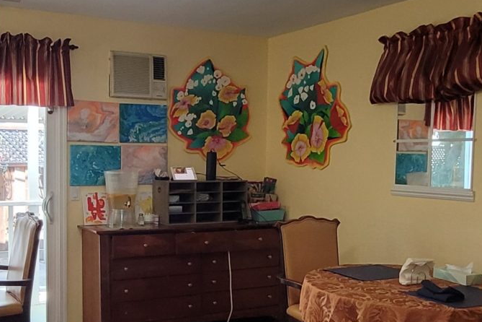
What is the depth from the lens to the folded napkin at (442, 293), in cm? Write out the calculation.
Opposite edges: (419, 287), (464, 300)
Actual size parallel to the image plane ≈ 21.1 cm
Size in pixels = √((464 − 419)² + (300 − 287)²) = 47 px
Focal length ≈ 580 px
Distance = focal length × actual size / size in pixels = 580 × 21.1 / 47 = 260.4 cm
